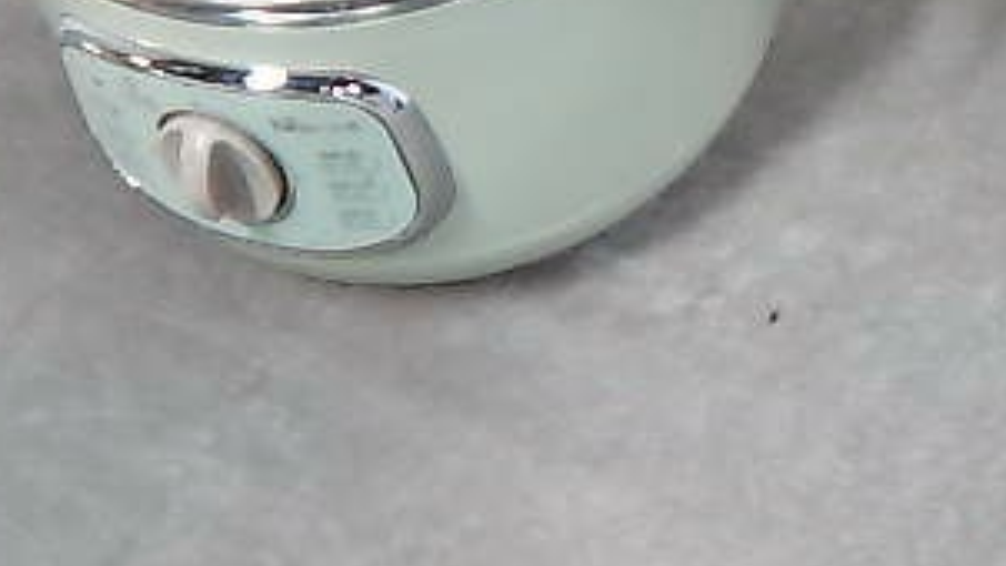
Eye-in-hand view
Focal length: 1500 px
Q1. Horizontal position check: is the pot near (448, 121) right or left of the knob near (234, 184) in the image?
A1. right

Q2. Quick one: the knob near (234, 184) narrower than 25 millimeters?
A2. No

